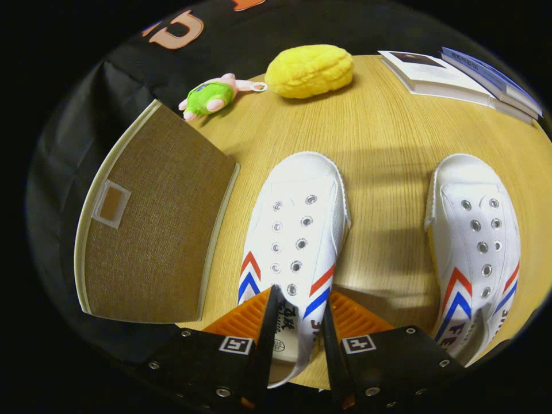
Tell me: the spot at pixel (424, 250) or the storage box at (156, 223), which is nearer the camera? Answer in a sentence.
Comparing the spot at pixel (424, 250) with the storage box at (156, 223), the nearer to the camera is the spot at pixel (424, 250).

